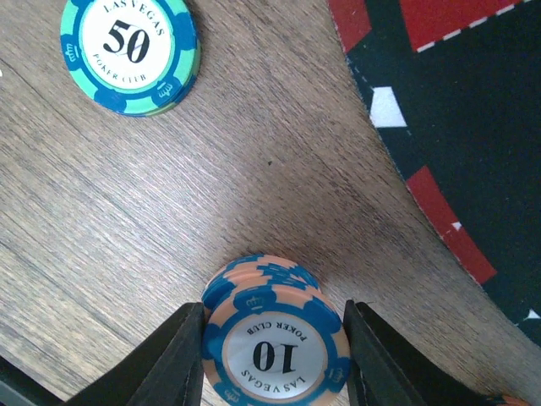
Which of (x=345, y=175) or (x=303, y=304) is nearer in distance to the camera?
(x=303, y=304)

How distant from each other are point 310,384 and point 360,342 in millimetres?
19

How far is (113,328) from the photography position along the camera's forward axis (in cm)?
12.3

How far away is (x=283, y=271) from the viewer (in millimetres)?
97

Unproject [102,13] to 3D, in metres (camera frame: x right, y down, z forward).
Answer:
(-0.047, -0.054, 0.093)

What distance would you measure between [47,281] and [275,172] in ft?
0.307

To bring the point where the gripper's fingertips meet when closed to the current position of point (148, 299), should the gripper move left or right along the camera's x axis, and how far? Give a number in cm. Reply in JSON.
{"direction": "left", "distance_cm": 4.6}

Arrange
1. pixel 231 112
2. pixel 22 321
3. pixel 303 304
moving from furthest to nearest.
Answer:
pixel 22 321 > pixel 231 112 > pixel 303 304

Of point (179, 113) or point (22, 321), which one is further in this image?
point (22, 321)

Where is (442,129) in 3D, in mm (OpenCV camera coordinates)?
(52, -22, 99)

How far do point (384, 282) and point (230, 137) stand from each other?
0.071 meters

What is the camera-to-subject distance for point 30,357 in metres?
0.128

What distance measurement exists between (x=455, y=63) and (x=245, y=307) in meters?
0.091

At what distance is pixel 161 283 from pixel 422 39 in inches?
4.52

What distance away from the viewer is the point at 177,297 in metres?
0.119

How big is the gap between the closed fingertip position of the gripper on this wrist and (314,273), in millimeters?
26

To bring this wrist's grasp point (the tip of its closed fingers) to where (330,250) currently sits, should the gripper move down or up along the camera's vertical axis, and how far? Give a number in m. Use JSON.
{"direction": "up", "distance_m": 0.018}

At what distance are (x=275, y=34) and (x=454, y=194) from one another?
0.242 feet

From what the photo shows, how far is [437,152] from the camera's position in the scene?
100 millimetres

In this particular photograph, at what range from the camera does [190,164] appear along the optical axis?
0.355 ft

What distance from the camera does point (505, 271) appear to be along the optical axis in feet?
0.351

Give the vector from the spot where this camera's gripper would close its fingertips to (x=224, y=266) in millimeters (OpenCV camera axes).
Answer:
(-17, -13, 19)

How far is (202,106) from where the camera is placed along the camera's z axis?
0.341 feet

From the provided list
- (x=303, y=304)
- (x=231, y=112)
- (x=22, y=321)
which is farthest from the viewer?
(x=22, y=321)

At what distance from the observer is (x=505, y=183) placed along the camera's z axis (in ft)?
0.332

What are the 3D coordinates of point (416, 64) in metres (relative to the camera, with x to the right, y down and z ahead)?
(0.043, -0.040, 0.095)
